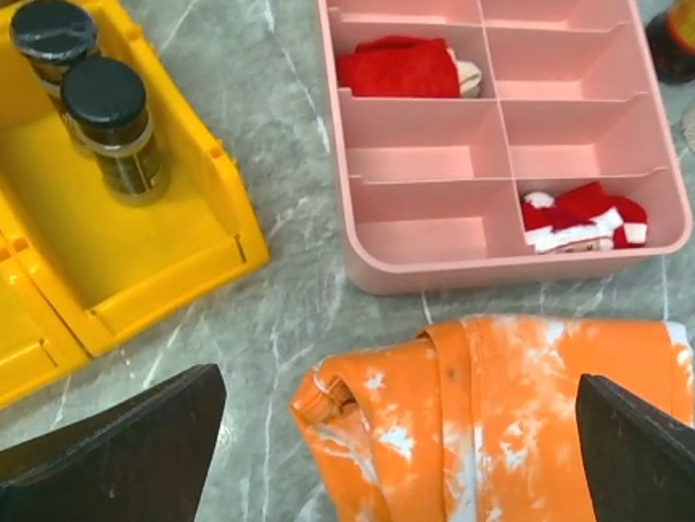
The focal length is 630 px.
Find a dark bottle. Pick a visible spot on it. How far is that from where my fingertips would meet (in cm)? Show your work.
Where the fingertips would meet: pixel (399, 385), depth ≈ 14.9 cm
Dark bottle: pixel (102, 89), depth ≈ 32.6 cm
Ahead = object depth - fingertip depth = 32.6 - 14.9 = 17.7 cm
Right of the fingertips ≈ -16.2 cm
Down from the fingertips ≈ -13.3 cm
Distance = sqrt(ahead^2 + right^2 + down^2) = sqrt(17.7^2 + (-16.2)^2 + (-13.3)^2) = 27.4 cm
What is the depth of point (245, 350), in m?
0.415
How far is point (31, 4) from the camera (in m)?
0.326
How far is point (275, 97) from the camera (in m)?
0.466
